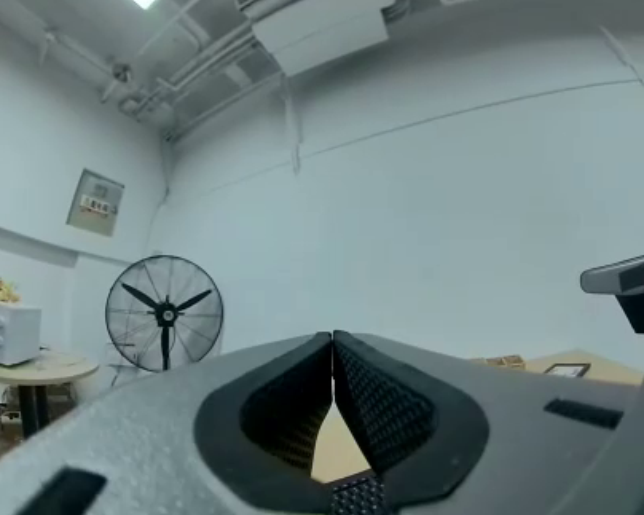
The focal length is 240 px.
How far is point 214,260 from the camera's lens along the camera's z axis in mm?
1773

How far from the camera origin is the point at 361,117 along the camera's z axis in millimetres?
1430

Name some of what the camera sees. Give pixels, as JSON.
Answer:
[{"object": "keyboard", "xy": [357, 501]}]

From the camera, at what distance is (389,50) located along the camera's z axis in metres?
1.411

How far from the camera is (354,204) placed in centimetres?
135.5

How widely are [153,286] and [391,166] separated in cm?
164.5

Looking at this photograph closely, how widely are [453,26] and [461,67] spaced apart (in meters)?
0.534

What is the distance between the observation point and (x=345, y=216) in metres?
1.369

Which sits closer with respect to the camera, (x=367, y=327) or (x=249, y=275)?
(x=367, y=327)

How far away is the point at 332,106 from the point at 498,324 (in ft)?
5.607

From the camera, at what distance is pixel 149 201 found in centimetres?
214.5

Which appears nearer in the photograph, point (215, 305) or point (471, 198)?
point (471, 198)

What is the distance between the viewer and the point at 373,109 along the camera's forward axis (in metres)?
1.395

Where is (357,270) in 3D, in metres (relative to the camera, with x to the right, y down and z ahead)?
(0.191, 0.070, 1.290)

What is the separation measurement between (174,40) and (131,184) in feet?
4.739

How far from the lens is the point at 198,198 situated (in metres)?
2.009

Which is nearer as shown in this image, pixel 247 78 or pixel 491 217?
pixel 491 217

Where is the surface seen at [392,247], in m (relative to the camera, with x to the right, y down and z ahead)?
(0.368, -0.044, 1.227)
